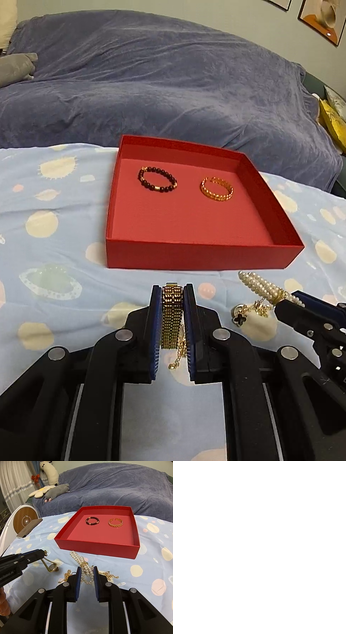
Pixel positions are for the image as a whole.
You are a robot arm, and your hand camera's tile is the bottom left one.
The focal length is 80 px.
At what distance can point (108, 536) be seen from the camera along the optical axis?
0.27 metres

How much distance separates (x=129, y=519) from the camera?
30.8 cm

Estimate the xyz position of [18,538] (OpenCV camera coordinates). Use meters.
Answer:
(-0.476, -0.059, 0.422)

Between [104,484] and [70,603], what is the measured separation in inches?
48.91

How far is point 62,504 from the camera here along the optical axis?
2.906 ft

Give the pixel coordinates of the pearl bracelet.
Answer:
(85, 568)

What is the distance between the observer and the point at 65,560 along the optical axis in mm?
231

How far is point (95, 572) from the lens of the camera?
0.10 m

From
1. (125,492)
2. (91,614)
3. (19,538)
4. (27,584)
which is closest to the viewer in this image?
(91,614)

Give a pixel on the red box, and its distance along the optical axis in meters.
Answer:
(97, 547), 0.201 meters

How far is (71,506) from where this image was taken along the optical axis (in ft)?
2.81

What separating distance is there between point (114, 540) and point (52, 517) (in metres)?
0.46

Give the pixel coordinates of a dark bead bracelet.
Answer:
[92,521]

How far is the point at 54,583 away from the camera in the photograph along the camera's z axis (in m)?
0.19

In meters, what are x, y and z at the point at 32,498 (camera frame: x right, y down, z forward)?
(-0.880, -0.799, 0.942)

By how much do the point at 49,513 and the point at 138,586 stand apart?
123.2 cm

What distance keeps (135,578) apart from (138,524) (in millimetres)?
227

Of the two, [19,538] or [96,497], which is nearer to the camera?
[19,538]

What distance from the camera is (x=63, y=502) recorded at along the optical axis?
0.87m

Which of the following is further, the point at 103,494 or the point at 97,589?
the point at 103,494
